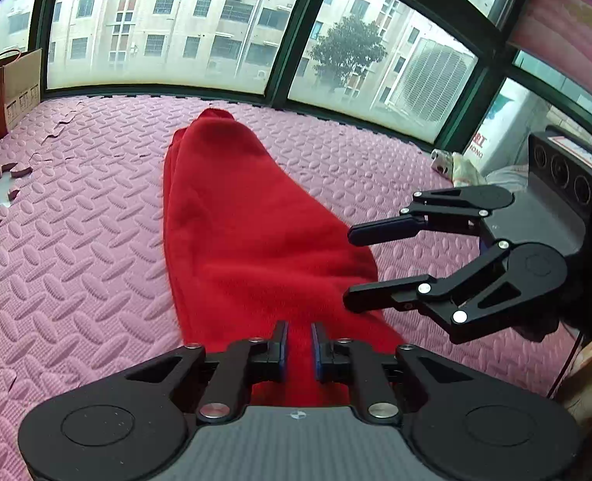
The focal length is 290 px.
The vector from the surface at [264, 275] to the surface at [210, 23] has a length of 23.7 inches.
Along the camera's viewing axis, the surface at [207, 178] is 10.8 inches out.
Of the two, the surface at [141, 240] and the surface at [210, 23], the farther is the surface at [210, 23].
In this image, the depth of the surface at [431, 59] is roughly 26.0 inches.
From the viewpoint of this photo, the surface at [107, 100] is 17.4 inches away.
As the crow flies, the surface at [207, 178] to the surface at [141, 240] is 3.5 inches.
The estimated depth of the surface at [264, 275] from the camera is 7.6 inches.
